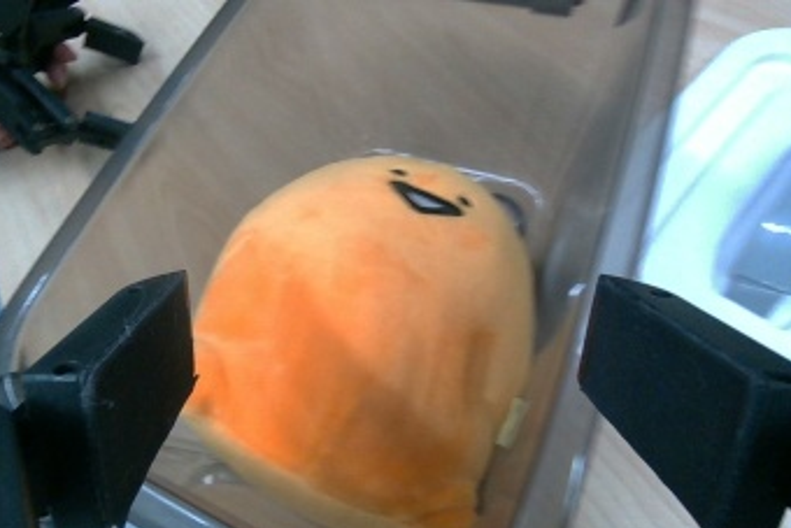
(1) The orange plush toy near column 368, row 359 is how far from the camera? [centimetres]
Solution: Maybe 14.6 cm.
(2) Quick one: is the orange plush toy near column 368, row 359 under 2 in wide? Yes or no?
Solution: No
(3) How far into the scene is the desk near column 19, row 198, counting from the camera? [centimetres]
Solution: 35.7 cm or so.
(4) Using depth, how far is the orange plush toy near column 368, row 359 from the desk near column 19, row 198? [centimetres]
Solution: 32.5 cm or so.
